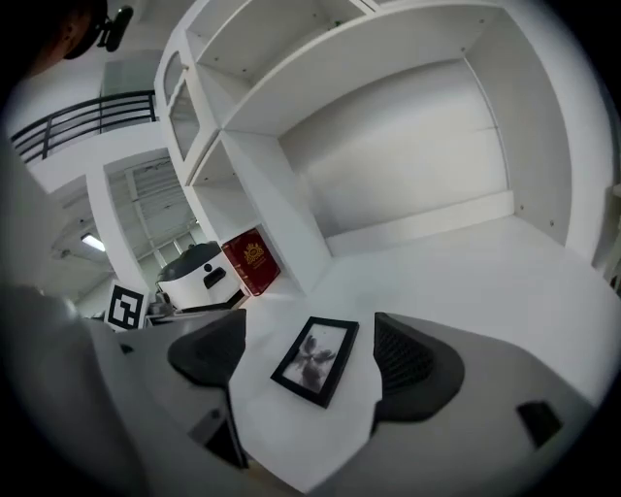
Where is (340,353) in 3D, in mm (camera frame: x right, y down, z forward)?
(49, 178, 201)

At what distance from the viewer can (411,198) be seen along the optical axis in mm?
409

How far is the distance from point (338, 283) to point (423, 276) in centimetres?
21.8

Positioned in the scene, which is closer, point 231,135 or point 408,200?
point 231,135

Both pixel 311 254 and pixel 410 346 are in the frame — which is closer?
pixel 410 346

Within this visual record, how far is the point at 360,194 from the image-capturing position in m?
0.488

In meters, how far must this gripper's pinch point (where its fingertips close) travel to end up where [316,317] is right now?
0.221

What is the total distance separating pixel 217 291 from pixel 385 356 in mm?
1008

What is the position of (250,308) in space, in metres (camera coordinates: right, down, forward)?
(-0.204, 0.224, 0.464)

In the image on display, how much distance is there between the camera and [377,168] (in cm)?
42.1

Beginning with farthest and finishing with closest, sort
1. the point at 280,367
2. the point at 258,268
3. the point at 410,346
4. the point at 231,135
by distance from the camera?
the point at 258,268 → the point at 231,135 → the point at 280,367 → the point at 410,346

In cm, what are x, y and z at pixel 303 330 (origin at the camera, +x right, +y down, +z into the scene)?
(-1.4, 18.2, 28.0)

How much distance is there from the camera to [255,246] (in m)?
0.549

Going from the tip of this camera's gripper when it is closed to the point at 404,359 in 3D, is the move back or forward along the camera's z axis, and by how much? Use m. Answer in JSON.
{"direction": "back", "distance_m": 0.056}

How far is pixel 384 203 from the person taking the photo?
1.513ft

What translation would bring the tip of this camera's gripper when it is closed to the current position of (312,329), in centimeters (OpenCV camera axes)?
(1.4, 12.4, 17.0)

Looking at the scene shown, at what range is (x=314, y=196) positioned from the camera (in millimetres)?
576

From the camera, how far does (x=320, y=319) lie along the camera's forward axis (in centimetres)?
28.9

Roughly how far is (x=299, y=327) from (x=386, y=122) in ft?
2.022

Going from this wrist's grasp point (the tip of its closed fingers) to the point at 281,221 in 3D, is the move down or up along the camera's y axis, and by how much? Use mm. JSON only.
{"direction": "up", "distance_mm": 111}

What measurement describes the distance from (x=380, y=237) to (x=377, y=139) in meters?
0.318

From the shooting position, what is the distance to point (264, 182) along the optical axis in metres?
0.359

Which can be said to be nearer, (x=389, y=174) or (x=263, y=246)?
(x=389, y=174)

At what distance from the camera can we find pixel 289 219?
0.411 metres

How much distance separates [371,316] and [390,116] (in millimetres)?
542

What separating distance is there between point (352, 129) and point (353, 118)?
3.6 centimetres

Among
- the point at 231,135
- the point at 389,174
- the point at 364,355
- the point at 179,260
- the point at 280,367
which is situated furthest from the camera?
the point at 179,260
